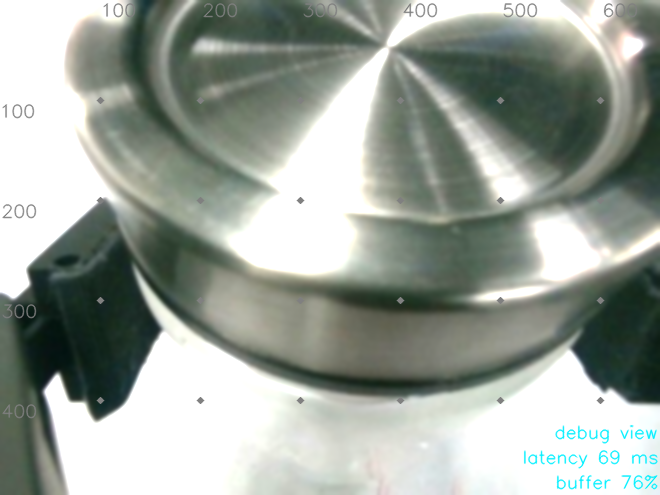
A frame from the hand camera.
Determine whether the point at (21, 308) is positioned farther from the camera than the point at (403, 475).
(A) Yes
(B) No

(B) No

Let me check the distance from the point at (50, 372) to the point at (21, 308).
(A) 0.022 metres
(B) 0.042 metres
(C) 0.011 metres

(C) 0.011 metres

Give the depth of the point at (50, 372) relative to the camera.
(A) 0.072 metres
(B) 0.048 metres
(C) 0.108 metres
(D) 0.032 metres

(A) 0.072 metres

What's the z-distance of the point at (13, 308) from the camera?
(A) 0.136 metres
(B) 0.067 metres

(B) 0.067 metres

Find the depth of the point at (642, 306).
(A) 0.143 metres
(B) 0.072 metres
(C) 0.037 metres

(B) 0.072 metres

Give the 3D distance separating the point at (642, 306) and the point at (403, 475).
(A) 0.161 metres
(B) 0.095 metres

(B) 0.095 metres

